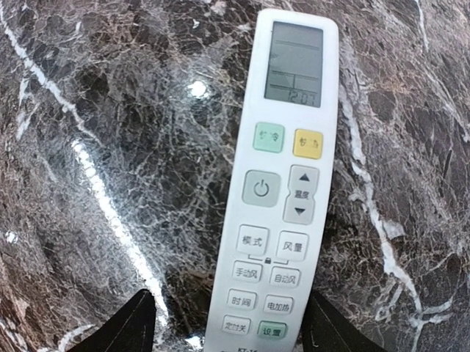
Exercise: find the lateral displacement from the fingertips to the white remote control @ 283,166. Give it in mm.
Right by 18 mm.
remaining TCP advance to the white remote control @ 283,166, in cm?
1.6 cm.
